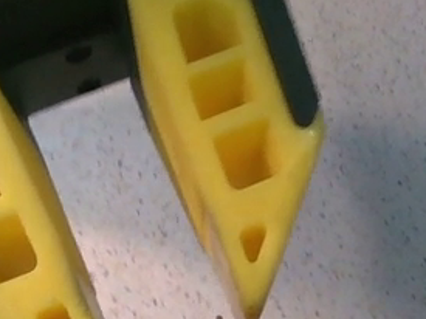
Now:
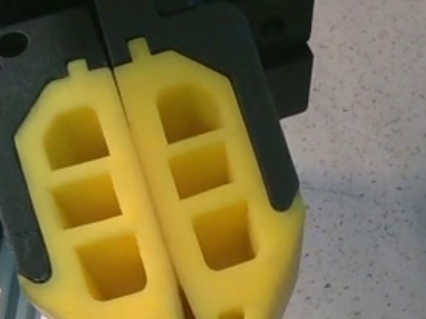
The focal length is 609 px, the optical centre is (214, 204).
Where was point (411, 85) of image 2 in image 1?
[372, 19]
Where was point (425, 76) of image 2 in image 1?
[387, 10]
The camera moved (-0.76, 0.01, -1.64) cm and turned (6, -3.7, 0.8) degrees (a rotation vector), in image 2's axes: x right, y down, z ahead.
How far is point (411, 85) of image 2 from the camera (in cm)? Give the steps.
Same point in image 1: (372, 19)
Lens distortion: small
With the camera's turn undone = (372, 19) rotated by (-6, 3.7, -0.8) degrees = (408, 82)
Parallax in x = 408 - 411 = -3 px, too small to triangulate
Depth by eye ≈ 50.7 cm
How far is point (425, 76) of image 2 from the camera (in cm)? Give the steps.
Same point in image 1: (387, 10)
Lens distortion: small
With the camera's turn undone = (387, 10) rotated by (-6, 3.7, -0.8) degrees = (423, 72)
Parallax in y = 72 - 76 = -4 px, too small to triangulate
Depth by eye ≈ 51.1 cm
